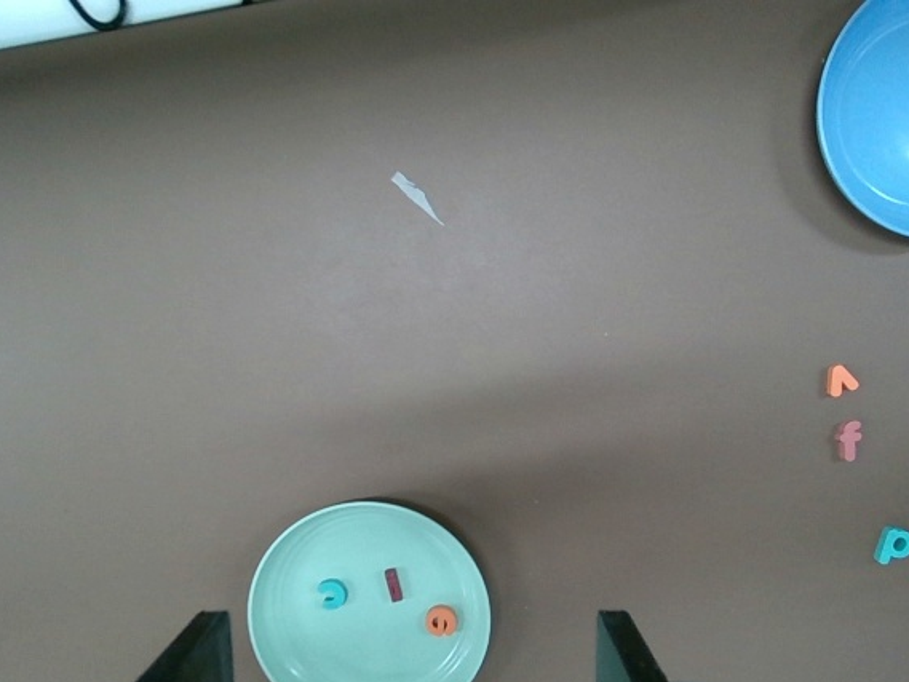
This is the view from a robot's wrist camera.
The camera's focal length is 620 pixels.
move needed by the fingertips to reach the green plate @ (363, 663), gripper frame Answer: left 6.8 centimetres / down 20.0 centimetres / forward 34.2 centimetres
